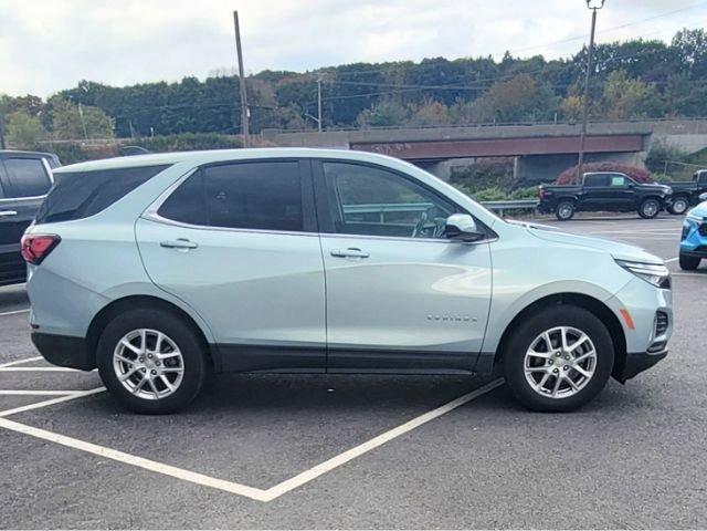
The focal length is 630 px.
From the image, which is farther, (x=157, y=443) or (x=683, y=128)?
(x=683, y=128)

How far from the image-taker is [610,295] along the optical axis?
13.9 feet

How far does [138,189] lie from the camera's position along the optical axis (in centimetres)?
441

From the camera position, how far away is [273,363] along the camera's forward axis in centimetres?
431

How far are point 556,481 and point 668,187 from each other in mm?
24427

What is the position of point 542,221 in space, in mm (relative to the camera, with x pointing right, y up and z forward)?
(7500, 1727, 24750)

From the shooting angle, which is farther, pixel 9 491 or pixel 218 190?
pixel 218 190

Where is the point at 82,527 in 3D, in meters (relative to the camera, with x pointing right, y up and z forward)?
(-1.31, -1.26, 3.02)

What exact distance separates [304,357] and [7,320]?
204 inches

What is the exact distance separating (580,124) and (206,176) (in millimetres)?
67230

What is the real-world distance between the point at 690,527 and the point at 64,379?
465 cm

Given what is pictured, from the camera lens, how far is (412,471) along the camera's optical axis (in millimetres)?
3529

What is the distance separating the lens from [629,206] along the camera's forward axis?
24516 millimetres

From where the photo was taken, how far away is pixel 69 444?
13.0ft

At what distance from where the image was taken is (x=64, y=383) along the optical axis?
518cm

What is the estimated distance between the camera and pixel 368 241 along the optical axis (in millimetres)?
4238

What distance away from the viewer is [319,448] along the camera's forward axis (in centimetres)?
386

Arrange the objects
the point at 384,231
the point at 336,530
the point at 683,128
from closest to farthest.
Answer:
the point at 336,530 < the point at 384,231 < the point at 683,128

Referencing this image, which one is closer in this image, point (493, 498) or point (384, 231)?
point (493, 498)

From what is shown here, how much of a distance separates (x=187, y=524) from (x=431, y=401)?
217cm

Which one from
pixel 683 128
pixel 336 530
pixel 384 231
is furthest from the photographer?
pixel 683 128

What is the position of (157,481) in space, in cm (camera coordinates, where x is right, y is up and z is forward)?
(-108, -119, 346)

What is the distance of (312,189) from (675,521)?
287cm
